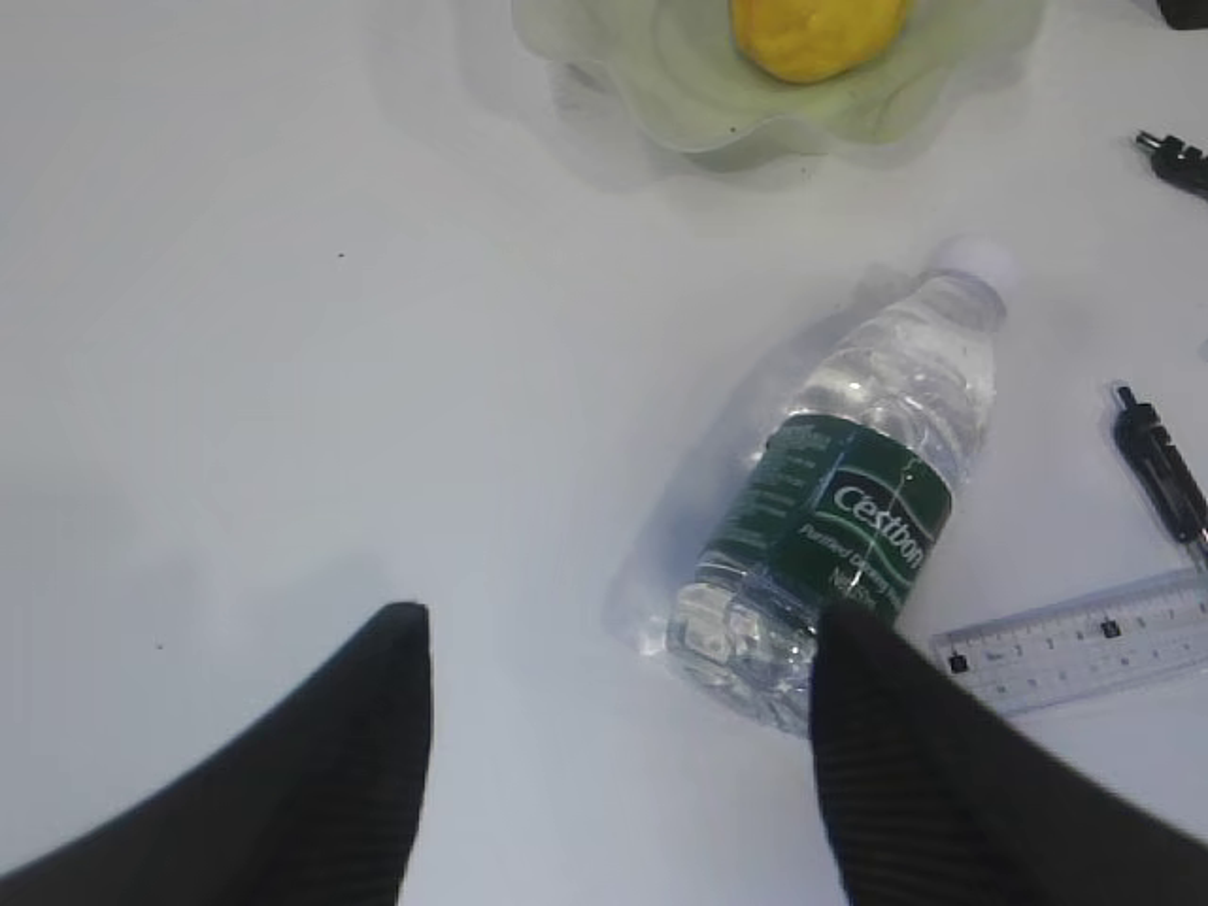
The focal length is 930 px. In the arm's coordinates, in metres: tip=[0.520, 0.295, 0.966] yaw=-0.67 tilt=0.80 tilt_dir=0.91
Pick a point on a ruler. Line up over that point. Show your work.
Ruler: at (1139, 633)
Where the gripper would land: (615, 774)
Offset right in the image ≈ 0.172 m
Offset up in the image ≈ 0.046 m
Image right, in the arm's axes = (cos(yaw), sin(yaw)) = (cos(-0.67), sin(-0.67)) = (0.784, -0.621)
Image up, in the arm's axes = (-sin(yaw), cos(yaw)) = (0.621, 0.784)
Move = offset right × image right + offset up × image up = 0.172 × (0.784, -0.621) + 0.046 × (0.621, 0.784) = (0.163, -0.071) m
Goal = tip + move = (0.520, 0.295) + (0.163, -0.071) = (0.683, 0.224) m
Length of the move = √(0.163² + (-0.071)²) = 0.178 m
Already lined up (within 0.02 m)? 0.178 ≥ 0.02, so no
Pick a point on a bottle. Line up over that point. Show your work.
Bottle: at (840, 510)
Where the gripper would land: (615, 774)
Offset right in the image ≈ 0.065 m
Offset up in the image ≈ 0.068 m
Image right, in the arm's axes = (cos(yaw), sin(yaw)) = (cos(-0.67), sin(-0.67)) = (0.784, -0.621)
Image up, in the arm's axes = (-sin(yaw), cos(yaw)) = (0.621, 0.784)
Move = offset right × image right + offset up × image up = 0.065 × (0.784, -0.621) + 0.068 × (0.621, 0.784) = (0.093, 0.013) m
Goal = tip + move = (0.520, 0.295) + (0.093, 0.013) = (0.613, 0.308) m
Length of the move = √(0.093² + 0.013²) = 0.094 m
Already lined up (within 0.02 m)? 0.094 ≥ 0.02, so no
